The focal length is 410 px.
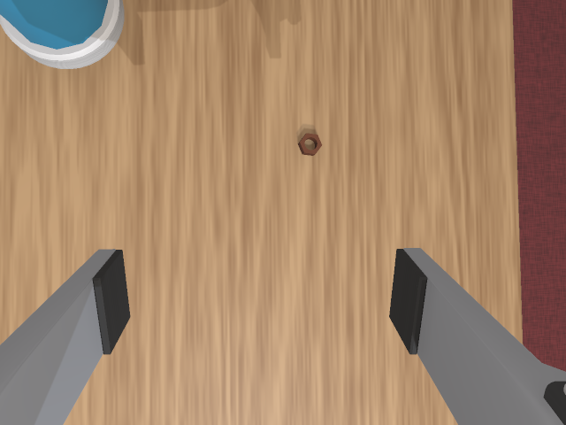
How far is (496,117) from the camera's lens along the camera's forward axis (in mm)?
367

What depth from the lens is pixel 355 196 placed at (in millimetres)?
345

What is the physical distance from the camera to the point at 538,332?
1.052 m

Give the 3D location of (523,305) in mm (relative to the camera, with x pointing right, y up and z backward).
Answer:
(588, -227, -1048)

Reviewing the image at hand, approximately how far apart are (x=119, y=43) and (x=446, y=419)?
407 millimetres

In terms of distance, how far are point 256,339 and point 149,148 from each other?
0.175 metres

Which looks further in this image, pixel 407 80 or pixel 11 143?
pixel 407 80

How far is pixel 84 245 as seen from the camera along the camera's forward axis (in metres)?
0.308

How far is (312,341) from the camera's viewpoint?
33.5cm

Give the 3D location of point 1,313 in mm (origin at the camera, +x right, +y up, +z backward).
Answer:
(-215, -77, -297)

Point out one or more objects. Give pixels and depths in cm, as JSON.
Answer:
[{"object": "nut", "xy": [312, 138], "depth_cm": 33.4}]

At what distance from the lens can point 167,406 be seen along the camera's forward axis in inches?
12.38

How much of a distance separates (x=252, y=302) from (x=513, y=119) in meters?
0.274

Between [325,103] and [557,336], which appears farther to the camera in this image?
[557,336]

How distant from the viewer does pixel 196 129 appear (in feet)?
1.067

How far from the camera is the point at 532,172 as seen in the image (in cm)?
106.4

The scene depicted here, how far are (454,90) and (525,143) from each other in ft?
2.752
